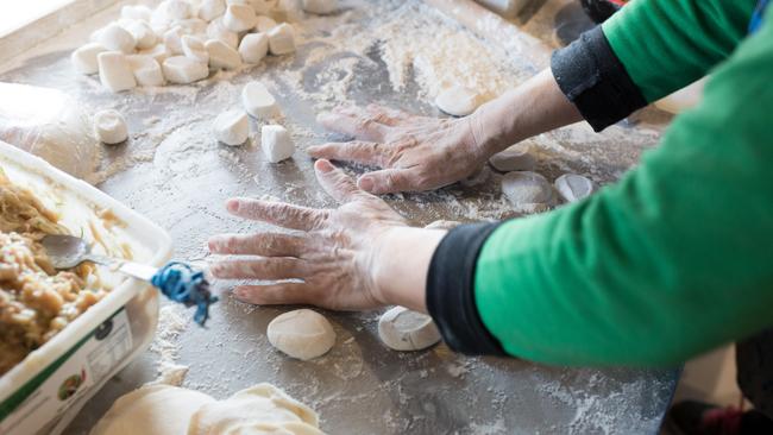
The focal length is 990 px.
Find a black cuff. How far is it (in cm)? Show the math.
Position in the image: (459, 291)
Opposite edges: (456, 227), (464, 353)
Size in the image = sqrt((464 - 456)**2 + (353 - 227)**2) = 126 px
Actual size ~ 10.7 cm
Distance from the camera = focal length * actual size / size in the image = 990 * 10.7 / 126 = 84.1 cm
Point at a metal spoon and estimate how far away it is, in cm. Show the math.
Position in the image: (83, 253)
Opposite edges: (41, 243), (155, 273)
Size in the image = sqrt((155 - 41)**2 + (273 - 243)**2) = 118 px
Actual size ~ 11.5 cm
Distance from the camera = focal length * actual size / size in the image = 990 * 11.5 / 118 = 96.5 cm
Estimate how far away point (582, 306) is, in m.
0.757
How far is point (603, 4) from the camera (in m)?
1.405
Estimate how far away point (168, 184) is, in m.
1.217
